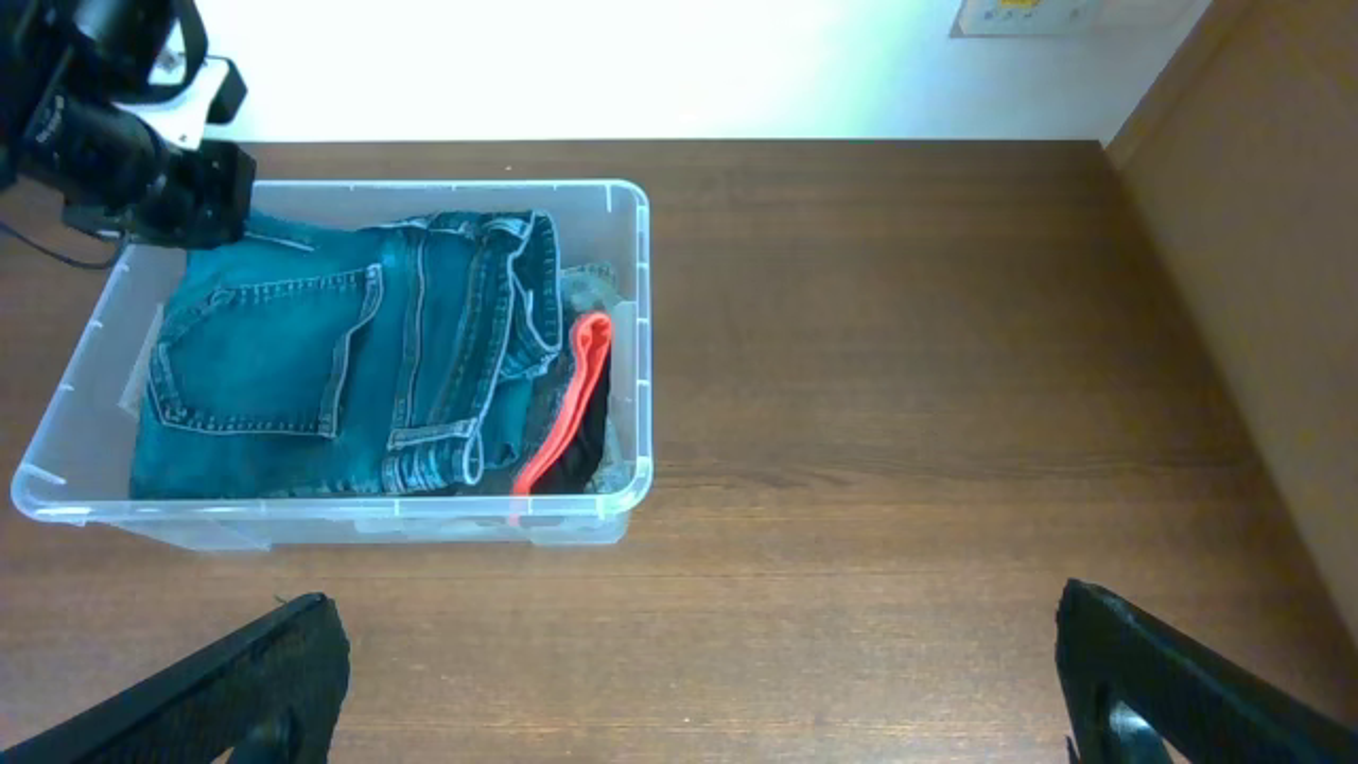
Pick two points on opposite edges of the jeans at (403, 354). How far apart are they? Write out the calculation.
True span ≈ 29.2 cm
Endpoints: (152, 357), (557, 353)
Span in the image = √((557 − 152)² + (357 − 353)²) = 405 px
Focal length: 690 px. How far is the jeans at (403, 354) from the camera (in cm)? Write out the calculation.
Distance from the camera = focal length × true span ÷ span in the image = 690 × 29.2 ÷ 405 = 49.7 cm
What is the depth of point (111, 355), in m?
0.478
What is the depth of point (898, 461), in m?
0.588
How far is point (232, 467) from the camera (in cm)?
45.7
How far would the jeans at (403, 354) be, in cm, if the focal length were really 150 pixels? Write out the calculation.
Distance from the camera = focal length × true span ÷ span in the image = 150 × 29.2 ÷ 405 = 10.8 cm
